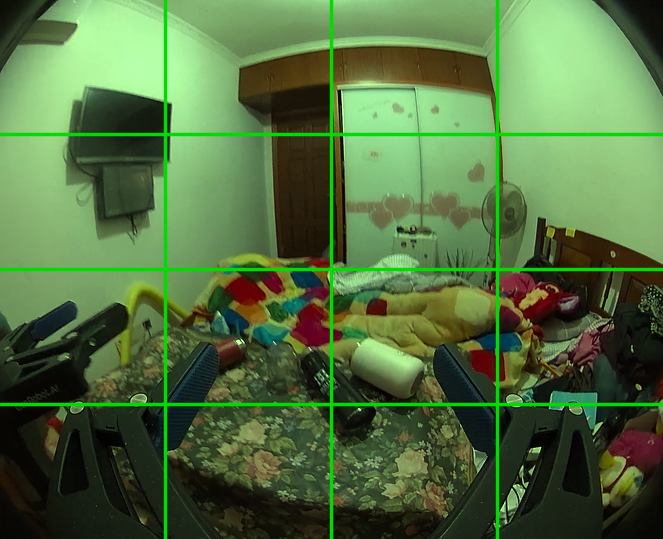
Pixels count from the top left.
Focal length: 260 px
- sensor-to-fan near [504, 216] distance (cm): 147
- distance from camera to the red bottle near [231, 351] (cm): 55
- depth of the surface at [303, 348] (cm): 76
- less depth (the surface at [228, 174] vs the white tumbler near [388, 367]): white tumbler near [388, 367]
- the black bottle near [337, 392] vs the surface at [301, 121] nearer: black bottle near [337, 392]
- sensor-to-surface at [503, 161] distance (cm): 175
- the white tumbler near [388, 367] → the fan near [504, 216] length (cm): 167
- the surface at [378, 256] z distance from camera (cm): 233
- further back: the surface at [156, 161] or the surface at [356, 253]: surface at [356, 253]
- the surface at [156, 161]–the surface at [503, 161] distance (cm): 275
